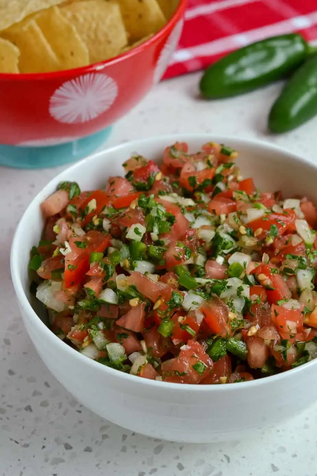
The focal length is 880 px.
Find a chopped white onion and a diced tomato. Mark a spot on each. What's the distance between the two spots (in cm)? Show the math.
Chopped white onion: at (50, 295), depth ≈ 37.7 cm
Diced tomato: at (82, 255), depth ≈ 38.0 cm
Difference in the image plane ≈ 2.2 cm
Depth difference = 38.0 − 37.7 = 0.3 cm
Total distance = √(difference in the image plane² + depth difference²) = √(2.2² + 0.3²) = 2.2 cm
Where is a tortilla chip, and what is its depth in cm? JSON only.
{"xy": [63, 39], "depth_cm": 47.1}
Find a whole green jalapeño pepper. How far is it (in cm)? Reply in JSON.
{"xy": [254, 66], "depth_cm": 56.2}
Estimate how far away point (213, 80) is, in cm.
55.4
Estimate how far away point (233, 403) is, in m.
0.339
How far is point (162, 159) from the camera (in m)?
0.439
